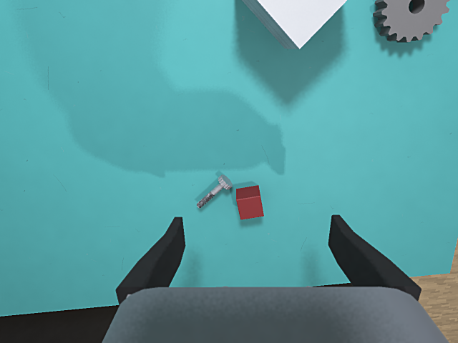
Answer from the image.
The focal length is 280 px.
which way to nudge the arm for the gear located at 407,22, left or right Going by the photo, right.
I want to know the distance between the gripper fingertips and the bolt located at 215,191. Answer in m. The gap is 0.077 m.
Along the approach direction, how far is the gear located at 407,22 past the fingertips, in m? That'd be 0.063 m.
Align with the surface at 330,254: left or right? I'd say right.
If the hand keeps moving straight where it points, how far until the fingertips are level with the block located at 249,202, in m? 0.059 m along the approach axis.
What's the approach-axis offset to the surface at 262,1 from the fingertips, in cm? Roughly 2.2 cm ahead of the tips.
